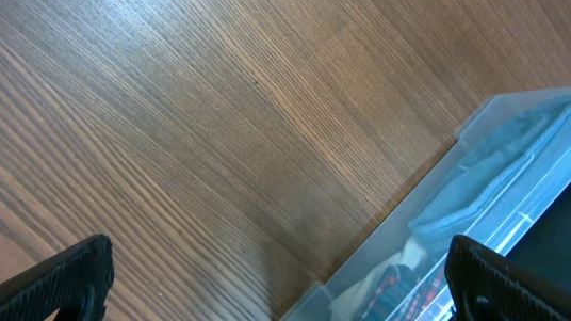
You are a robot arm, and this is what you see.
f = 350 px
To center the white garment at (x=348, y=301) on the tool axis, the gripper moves 0.059 m to the right and 0.198 m down.
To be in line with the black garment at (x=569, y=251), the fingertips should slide 0.218 m to the right.
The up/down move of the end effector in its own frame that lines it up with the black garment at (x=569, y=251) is 0.125 m down.
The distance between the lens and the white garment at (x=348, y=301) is 0.305 m.
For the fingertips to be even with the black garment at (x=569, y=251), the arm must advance 0.123 m.
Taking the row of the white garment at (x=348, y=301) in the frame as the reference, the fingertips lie above it.
